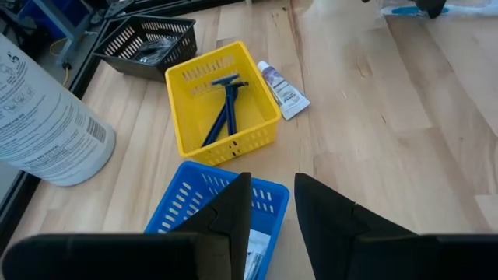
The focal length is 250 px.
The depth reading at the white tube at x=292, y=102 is 32.5cm.
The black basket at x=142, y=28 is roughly 16.6cm across.
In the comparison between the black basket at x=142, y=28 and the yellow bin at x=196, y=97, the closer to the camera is the yellow bin.
